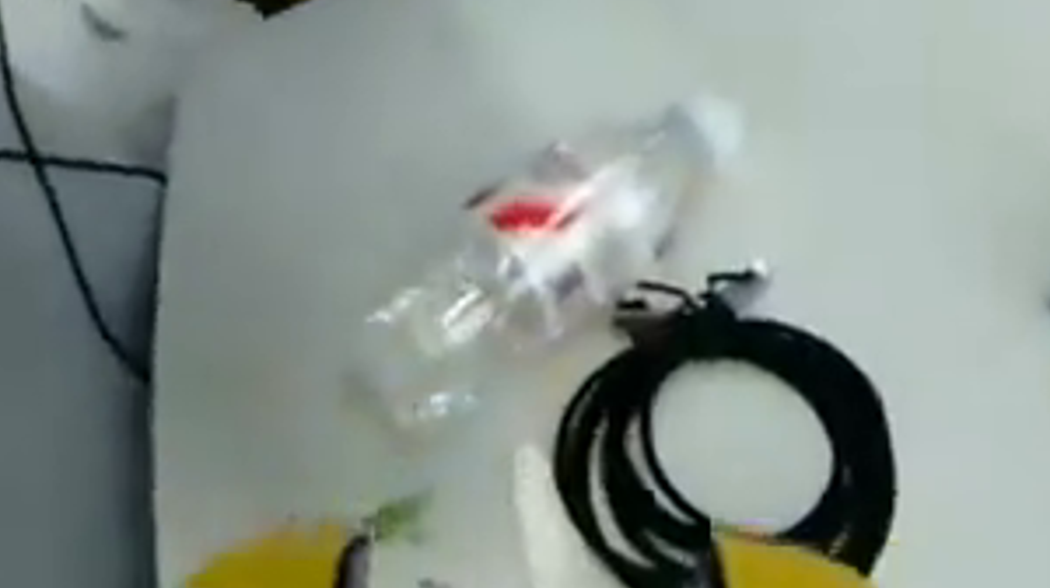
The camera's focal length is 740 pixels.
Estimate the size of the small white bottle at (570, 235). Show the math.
Actual size ≈ 18.3 cm
Opposite edges: (366, 382), (739, 115)
Apparent size = sqrt((739 - 366)^2 + (382 - 115)^2) = 459 px
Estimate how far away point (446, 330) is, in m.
0.24
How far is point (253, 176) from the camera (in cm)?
40.6
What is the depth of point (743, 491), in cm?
21.5
